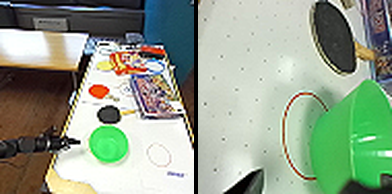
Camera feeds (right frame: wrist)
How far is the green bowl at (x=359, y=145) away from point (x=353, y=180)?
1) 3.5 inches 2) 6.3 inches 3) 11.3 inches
3
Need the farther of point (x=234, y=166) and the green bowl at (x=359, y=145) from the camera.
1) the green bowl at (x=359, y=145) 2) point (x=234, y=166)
1
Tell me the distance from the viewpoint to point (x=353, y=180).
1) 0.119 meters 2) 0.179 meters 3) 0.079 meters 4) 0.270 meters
3
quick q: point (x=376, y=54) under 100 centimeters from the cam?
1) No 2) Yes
2
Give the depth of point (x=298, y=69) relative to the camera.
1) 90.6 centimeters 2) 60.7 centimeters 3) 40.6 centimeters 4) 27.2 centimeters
4
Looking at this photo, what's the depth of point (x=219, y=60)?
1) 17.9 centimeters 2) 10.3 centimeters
1
